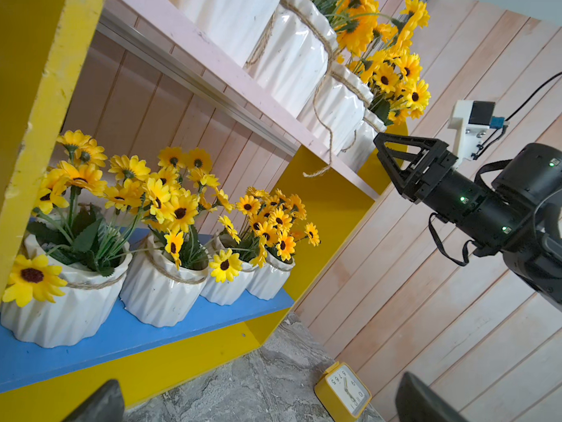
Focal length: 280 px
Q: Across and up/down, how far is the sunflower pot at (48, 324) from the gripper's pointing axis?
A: You'd move 0.174m left and 0.080m down.
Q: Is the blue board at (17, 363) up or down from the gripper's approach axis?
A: You'd move down.
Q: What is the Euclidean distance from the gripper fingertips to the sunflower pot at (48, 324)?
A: Something like 0.221m.
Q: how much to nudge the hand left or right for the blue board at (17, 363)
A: Should be 0.192m left.
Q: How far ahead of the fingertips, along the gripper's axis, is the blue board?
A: Close to 0.089m.
